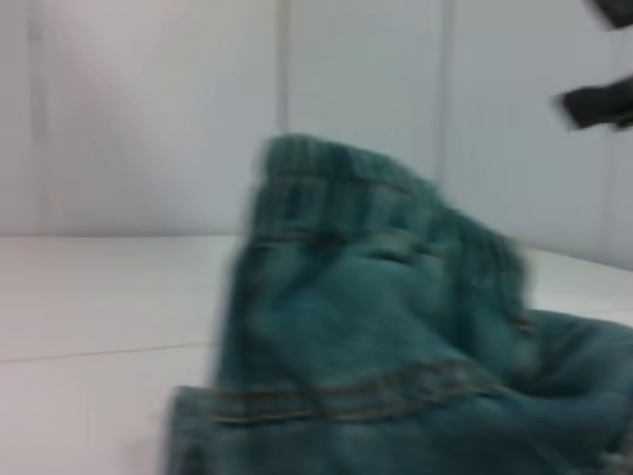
Pixel (52, 276) appears at a camera distance of 66 cm.
The depth of pixel (391, 138) is 113 cm.
Weighing pixel (193, 165) against pixel (497, 217) for camera distance, the nearer is pixel (193, 165).
A string stretched from pixel (207, 226) to pixel (391, 138) would measure 38 cm.
The distance between the camera and pixel (207, 226) comes out to 103 cm.
Taking depth into account, pixel (481, 48) and pixel (567, 74) are 19 cm apart.
In this image, the depth of pixel (567, 74) is roughly 100 cm.
